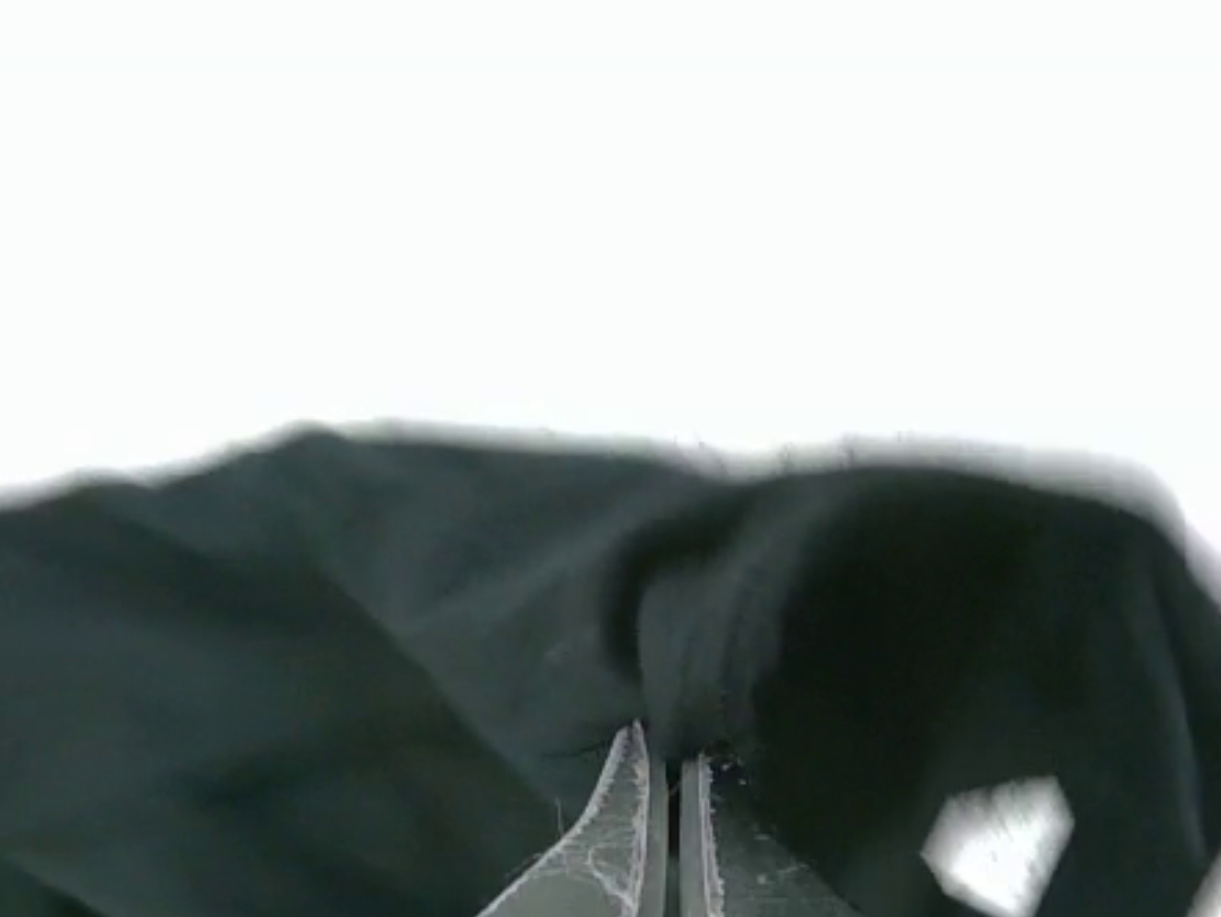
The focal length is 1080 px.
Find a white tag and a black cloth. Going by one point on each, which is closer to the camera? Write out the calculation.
White tag: pixel (995, 843), depth ≈ 23.2 cm
Black cloth: pixel (291, 691), depth ≈ 29.9 cm
Depths: 23.2 < 29.9
Closer: white tag
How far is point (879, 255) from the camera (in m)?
0.259
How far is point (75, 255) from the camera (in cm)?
37.4
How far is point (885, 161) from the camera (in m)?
0.261
